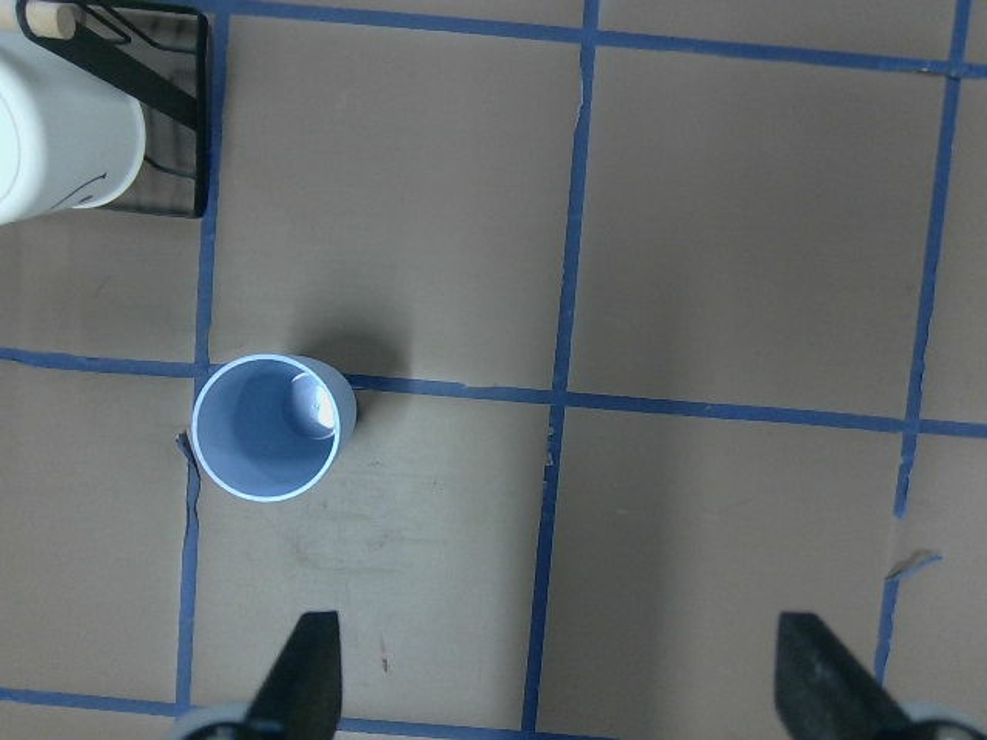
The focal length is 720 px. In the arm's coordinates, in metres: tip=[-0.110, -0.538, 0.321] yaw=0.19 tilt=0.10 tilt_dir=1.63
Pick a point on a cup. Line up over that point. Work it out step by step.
Cup: at (272, 429)
Where the gripper would land: (514, 449)
Gap right in the picture ≈ -0.158 m
Gap up in the picture ≈ 0.019 m
Picture right, in the arm's axes = (cos(yaw), sin(yaw)) = (cos(0.19), sin(0.19)) = (0.982, 0.189)
Picture up, in the arm's axes = (-sin(yaw), cos(yaw)) = (-0.189, 0.982)
Move = gap right × picture right + gap up × picture up = -0.158 × (0.982, 0.189) + 0.019 × (-0.189, 0.982) = (-0.159, -0.011) m
New position = tip + move = (-0.110, -0.538) + (-0.159, -0.011) = (-0.269, -0.549) m
Length of the move = √((-0.159)² + (-0.011)²) = 0.159 m
Lined up to begin with (within 0.02 m)? 0.159 ≥ 0.02, so no
